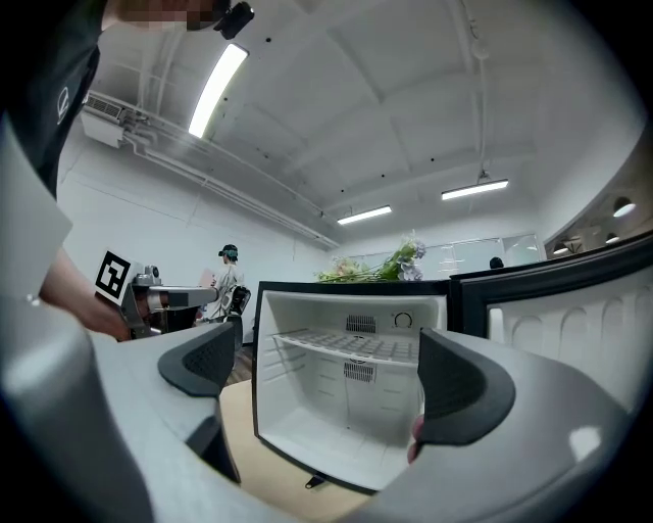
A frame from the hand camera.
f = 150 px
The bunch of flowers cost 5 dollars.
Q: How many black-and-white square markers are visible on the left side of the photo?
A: One
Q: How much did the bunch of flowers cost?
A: The bunch of flowers cost 5 dollars.
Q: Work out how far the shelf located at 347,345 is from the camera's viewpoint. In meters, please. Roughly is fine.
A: 0.3 meters
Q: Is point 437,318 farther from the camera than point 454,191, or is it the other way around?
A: Point 454,191
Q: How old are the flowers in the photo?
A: Can't tell from the photo
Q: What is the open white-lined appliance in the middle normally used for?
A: Keeping food and drinks cold
